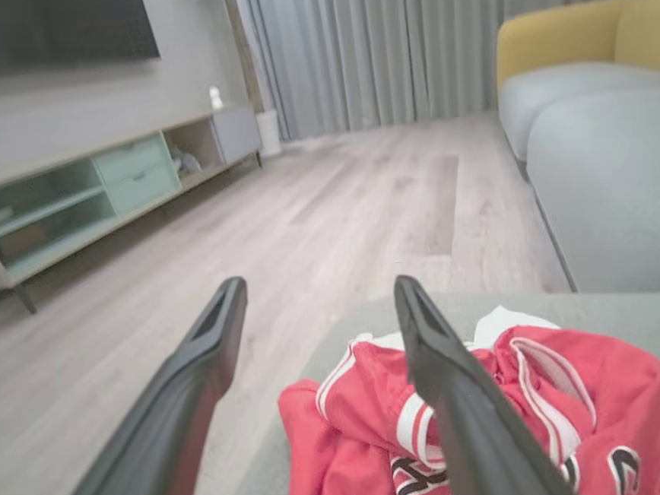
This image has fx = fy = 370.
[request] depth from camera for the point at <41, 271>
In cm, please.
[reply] 177.8 cm.
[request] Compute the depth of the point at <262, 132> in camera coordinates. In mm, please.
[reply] 3126 mm.
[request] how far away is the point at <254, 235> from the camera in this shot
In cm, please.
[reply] 170.0 cm.
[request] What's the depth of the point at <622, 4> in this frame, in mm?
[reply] 2035 mm.
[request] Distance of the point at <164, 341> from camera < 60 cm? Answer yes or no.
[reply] No.
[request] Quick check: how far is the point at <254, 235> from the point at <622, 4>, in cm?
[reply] 236.9 cm.
